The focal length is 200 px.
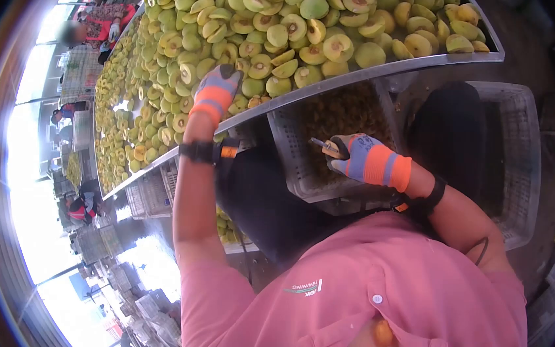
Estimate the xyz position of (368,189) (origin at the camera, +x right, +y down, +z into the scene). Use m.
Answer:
(0.259, 0.044, 0.536)

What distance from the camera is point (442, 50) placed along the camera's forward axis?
240mm

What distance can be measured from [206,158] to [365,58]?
338 millimetres

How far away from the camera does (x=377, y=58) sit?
0.303m

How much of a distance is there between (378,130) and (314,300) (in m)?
0.671

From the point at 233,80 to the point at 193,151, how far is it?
0.147 metres

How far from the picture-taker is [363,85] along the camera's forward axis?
25.61 inches

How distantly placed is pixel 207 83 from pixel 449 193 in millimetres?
442

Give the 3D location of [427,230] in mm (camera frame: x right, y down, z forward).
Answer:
(271, 100, 280)

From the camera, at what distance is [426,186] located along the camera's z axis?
0.230m

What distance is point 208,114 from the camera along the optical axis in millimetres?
308

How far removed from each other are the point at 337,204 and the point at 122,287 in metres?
5.401

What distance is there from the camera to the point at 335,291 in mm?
192

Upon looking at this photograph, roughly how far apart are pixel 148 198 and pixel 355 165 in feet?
4.432

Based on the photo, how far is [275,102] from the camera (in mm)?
400

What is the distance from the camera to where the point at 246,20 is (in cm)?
37.2

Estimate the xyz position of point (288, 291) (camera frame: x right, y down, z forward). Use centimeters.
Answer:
(1.2, 14.7, 22.1)

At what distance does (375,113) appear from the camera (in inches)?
26.34
